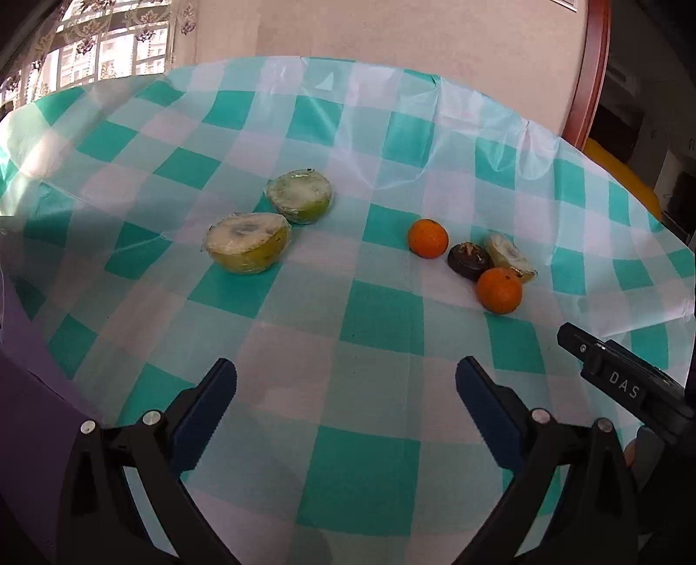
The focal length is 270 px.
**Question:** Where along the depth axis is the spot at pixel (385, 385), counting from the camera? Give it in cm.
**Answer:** 14.9 centimeters

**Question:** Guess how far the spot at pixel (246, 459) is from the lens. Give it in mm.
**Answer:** 107 millimeters

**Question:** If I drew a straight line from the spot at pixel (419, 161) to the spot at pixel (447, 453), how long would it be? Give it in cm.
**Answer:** 27.7 centimeters

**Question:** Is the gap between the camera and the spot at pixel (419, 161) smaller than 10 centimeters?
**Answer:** no

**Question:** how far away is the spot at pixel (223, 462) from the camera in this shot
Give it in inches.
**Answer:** 4.0 inches

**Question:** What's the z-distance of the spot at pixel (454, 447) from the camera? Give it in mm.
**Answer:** 124 millimeters

